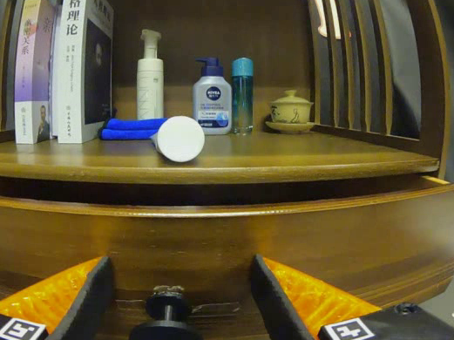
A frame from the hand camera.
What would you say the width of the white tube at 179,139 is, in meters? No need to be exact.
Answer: 0.04 m
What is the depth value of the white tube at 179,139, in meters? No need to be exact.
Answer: 0.22 m
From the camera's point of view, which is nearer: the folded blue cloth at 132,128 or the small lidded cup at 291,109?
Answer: the folded blue cloth
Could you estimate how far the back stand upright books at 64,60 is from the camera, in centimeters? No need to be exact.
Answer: 33 cm
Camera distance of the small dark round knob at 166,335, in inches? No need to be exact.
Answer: 4 in
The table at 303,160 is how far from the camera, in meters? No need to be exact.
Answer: 0.24 m
